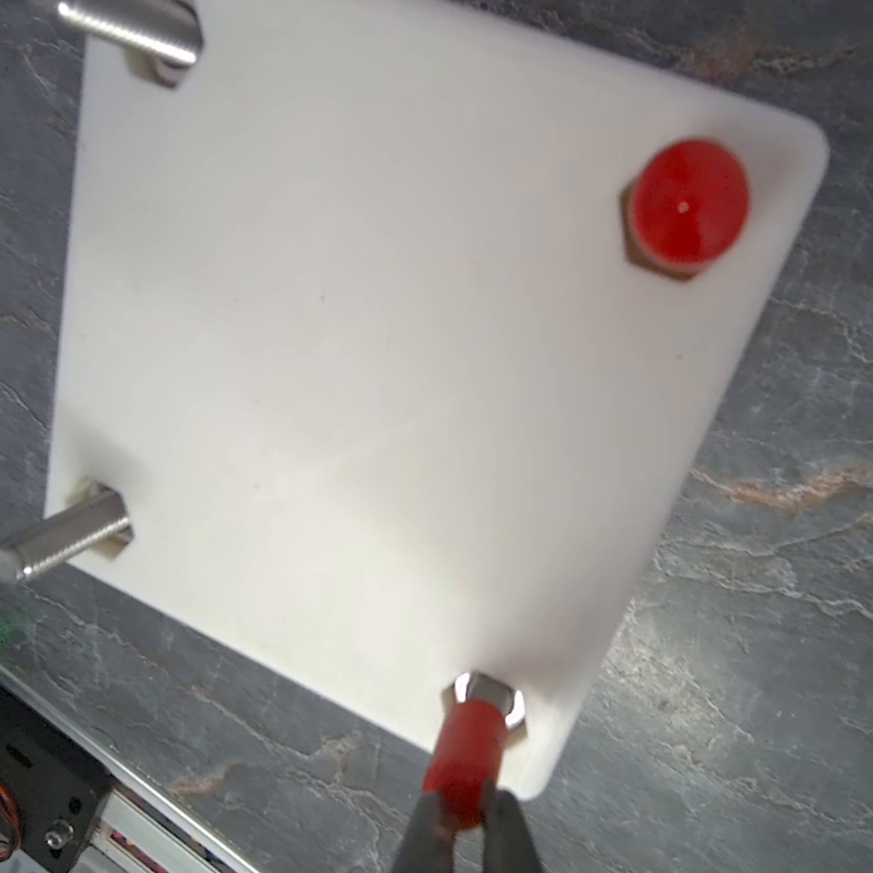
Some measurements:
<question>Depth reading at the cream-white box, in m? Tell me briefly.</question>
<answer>0.102 metres from the camera.</answer>
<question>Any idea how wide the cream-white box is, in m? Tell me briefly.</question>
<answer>Close to 0.107 metres.</answer>
